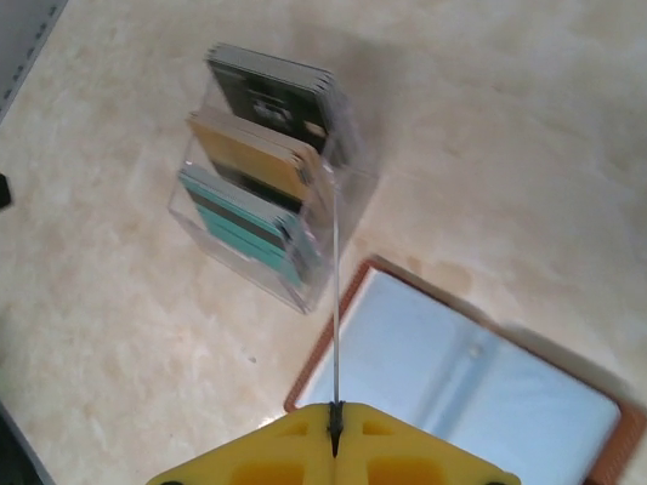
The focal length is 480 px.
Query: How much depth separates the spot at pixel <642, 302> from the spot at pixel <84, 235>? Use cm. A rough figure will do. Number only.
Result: 20
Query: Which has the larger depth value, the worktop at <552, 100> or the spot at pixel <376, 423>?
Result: worktop at <552, 100>
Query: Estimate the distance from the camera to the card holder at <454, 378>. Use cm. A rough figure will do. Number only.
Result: 23
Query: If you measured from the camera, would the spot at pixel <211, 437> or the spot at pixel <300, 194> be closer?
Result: spot at pixel <300, 194>
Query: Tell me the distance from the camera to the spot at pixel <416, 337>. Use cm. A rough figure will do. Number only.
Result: 25
